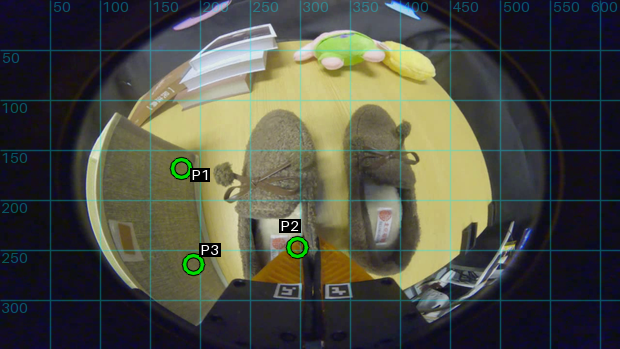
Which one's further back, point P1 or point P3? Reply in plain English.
Between point P1 and point P3, the object deeper in the scene is point P1.
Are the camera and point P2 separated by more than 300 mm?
no
